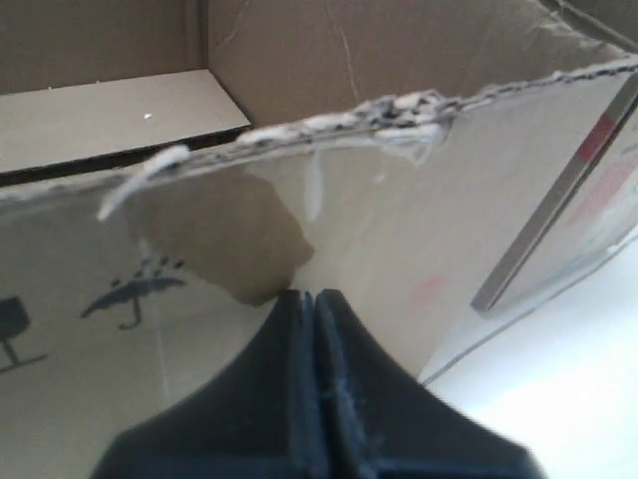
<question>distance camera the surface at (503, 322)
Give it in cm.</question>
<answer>30.6 cm, roughly.</answer>
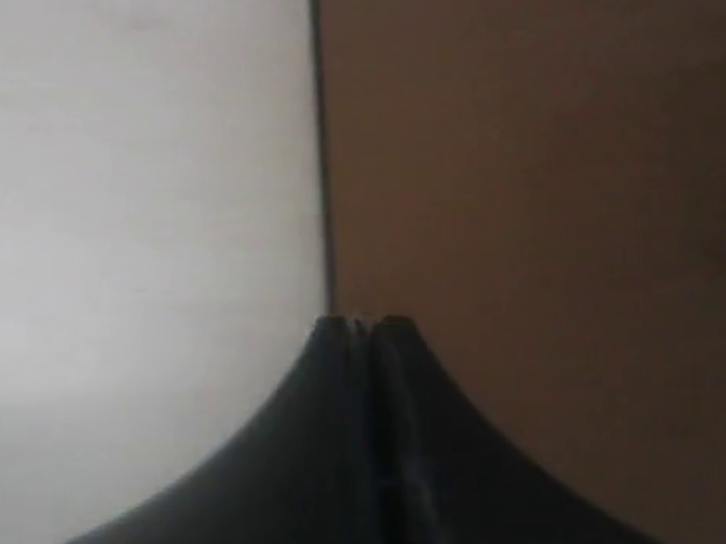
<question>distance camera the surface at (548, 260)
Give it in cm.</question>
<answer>23.4 cm, roughly.</answer>
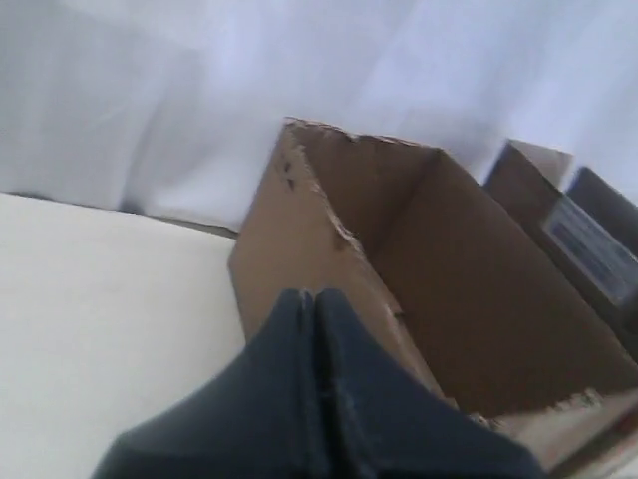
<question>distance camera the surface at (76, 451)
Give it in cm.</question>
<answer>37.6 cm, roughly.</answer>
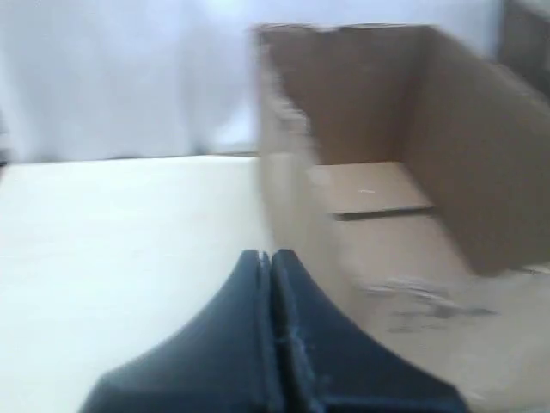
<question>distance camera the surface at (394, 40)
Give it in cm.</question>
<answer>48.7 cm, roughly.</answer>
